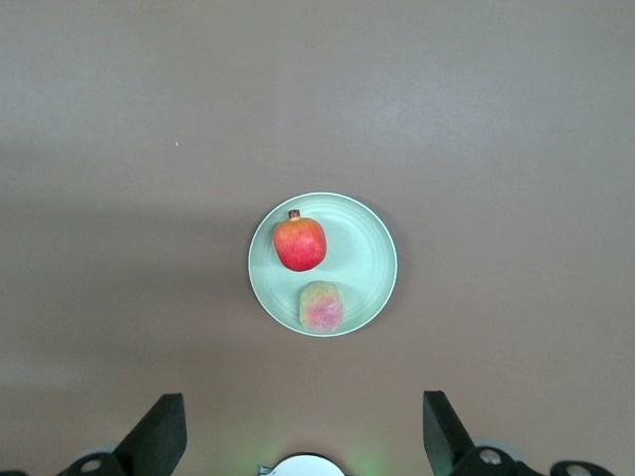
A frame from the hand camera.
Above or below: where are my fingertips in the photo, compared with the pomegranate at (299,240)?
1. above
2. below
2.
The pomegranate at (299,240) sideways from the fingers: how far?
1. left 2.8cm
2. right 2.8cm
1.
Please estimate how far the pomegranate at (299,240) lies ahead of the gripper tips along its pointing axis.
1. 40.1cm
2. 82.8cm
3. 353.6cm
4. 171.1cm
1.
